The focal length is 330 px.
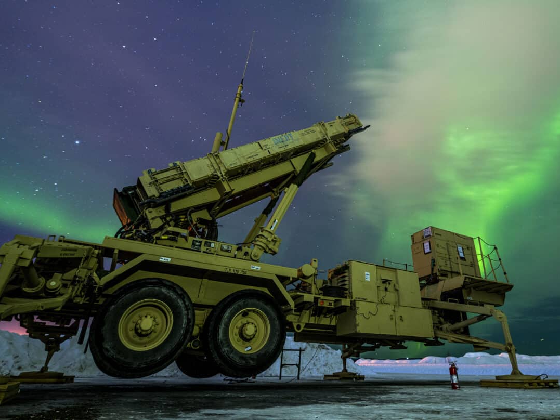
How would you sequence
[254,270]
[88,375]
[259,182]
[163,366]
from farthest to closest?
1. [88,375]
2. [259,182]
3. [254,270]
4. [163,366]

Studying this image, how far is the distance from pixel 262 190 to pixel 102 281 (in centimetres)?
484

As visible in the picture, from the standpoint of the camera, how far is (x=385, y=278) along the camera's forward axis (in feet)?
30.3

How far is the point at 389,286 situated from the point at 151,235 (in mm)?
6456

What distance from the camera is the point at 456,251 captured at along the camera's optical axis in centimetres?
1175

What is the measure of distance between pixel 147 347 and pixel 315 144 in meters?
6.67

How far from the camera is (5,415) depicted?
3.45m

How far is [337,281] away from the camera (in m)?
9.32

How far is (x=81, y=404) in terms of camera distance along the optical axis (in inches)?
166

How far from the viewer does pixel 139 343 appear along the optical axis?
19.4ft

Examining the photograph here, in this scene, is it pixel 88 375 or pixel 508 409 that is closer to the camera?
pixel 508 409

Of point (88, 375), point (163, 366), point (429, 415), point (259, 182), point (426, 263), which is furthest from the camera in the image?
point (88, 375)

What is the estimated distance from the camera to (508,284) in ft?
34.7

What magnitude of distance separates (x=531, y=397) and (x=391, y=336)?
364cm

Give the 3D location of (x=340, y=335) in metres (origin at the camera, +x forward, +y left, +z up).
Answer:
(8.91, -1.72, -3.49)

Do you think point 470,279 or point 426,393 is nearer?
point 426,393

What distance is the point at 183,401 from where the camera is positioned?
4693 mm

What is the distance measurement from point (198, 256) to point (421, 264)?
8668 mm

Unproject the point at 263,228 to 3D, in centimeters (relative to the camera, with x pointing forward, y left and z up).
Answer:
(808, 36, -45)

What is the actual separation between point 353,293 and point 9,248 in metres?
7.03

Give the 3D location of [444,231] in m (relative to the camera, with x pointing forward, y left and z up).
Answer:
(11.89, -6.33, -0.83)

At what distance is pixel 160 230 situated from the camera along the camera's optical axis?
722 centimetres

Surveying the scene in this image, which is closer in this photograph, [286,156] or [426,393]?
[426,393]
